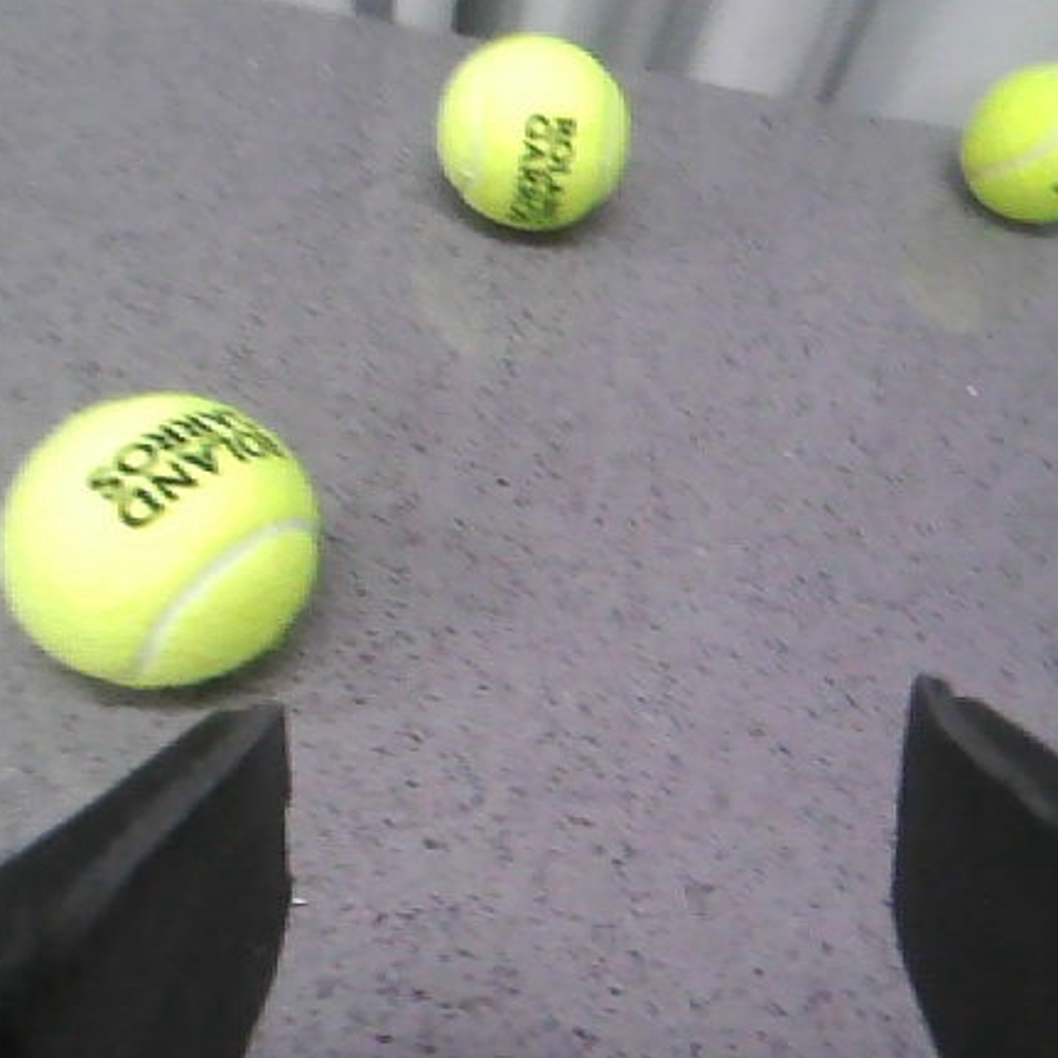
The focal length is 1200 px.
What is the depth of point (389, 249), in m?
0.429
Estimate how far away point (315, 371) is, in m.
0.379
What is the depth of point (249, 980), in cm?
10.0
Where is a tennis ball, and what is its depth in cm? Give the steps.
Location: (158, 529)
Opposite edges: (157, 393), (157, 686)
Size in the image = 686 - 393 = 293 px
Actual size: about 6.5 cm
Distance = focal length * actual size / size in the image = 1200 * 6.5 / 293 = 26.6 cm
